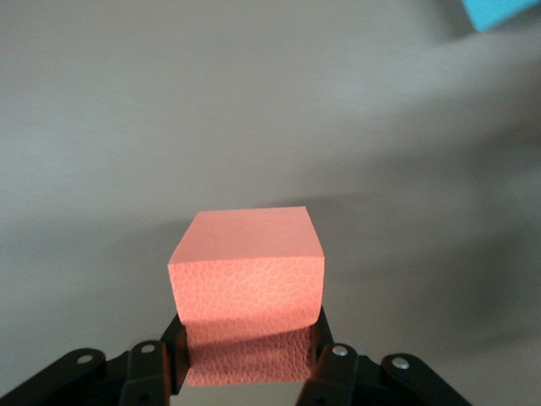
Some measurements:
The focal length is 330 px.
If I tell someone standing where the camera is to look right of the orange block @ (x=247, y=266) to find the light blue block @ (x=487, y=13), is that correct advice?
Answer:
Yes
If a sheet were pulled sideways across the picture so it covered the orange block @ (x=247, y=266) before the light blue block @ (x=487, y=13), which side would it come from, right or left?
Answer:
Left
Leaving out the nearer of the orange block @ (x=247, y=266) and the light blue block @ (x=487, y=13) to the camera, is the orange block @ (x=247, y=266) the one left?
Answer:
No
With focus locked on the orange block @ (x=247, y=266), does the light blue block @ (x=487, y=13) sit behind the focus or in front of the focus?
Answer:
Behind the focus
